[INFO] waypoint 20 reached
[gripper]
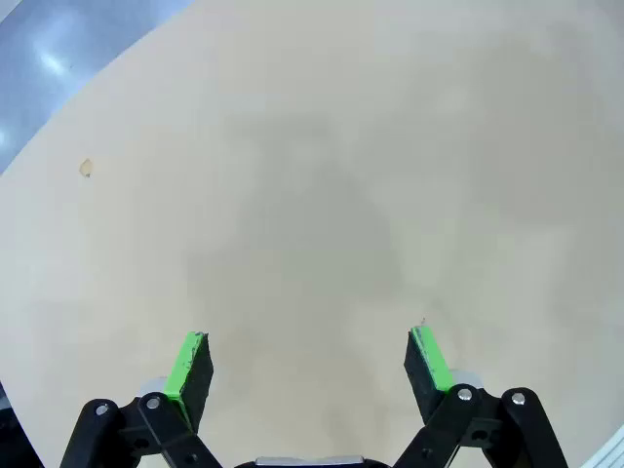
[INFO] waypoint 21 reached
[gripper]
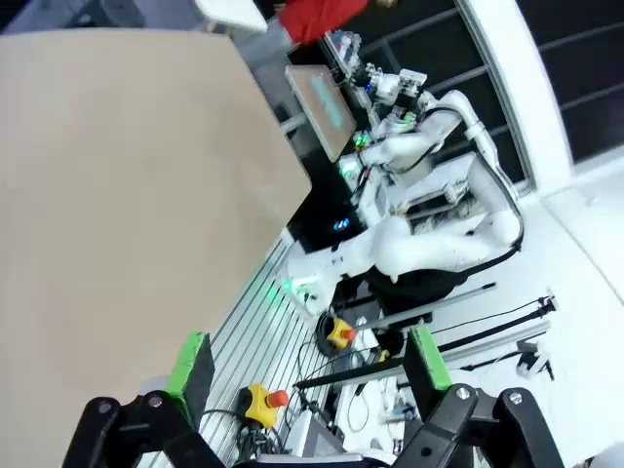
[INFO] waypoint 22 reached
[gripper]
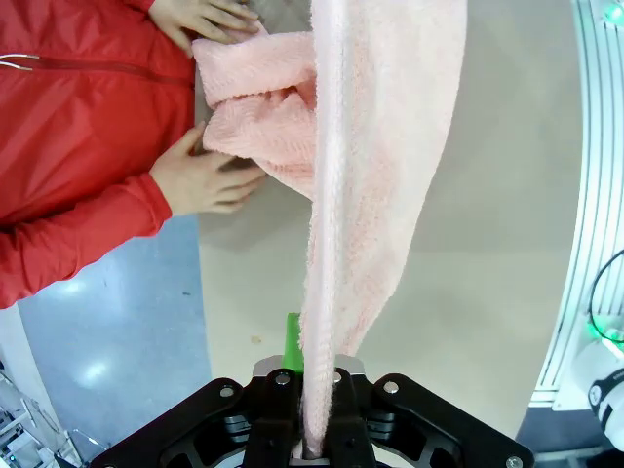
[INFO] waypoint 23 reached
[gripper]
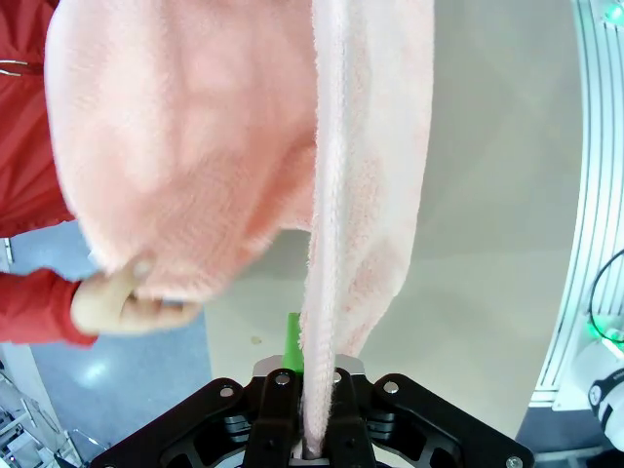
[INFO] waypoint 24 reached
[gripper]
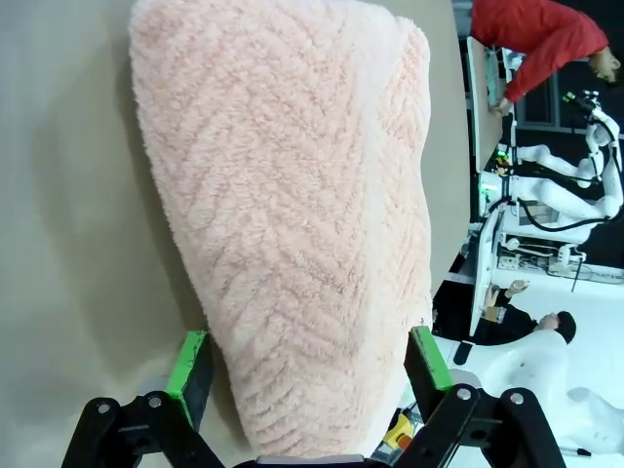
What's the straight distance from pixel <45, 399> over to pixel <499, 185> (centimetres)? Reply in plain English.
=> The distance is about 168 cm.
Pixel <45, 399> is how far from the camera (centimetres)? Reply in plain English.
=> Roughly 10 cm.
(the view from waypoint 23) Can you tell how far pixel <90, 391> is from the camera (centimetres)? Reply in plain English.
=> I'd say 224 cm.
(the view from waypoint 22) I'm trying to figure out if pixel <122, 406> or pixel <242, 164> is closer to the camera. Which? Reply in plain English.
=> Pretty sure it's pixel <242, 164>.
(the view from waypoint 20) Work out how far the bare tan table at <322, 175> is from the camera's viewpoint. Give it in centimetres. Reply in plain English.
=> Roughly 26 cm from the viewpoint.
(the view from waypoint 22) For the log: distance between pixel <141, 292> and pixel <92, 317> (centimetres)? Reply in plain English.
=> 59 cm
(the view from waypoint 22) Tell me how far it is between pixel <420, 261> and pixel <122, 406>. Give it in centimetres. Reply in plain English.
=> ~257 cm
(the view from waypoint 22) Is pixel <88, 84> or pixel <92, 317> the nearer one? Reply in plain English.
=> I'd say pixel <88, 84>.
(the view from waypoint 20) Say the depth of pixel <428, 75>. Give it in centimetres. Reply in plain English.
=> Close to 27 cm.
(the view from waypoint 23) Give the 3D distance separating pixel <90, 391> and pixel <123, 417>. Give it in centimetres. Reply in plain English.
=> 36 cm or so.
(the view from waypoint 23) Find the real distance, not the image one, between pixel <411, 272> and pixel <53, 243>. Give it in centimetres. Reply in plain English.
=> My estimate is 244 cm.
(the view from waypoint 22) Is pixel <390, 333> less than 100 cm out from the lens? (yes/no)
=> Yes.
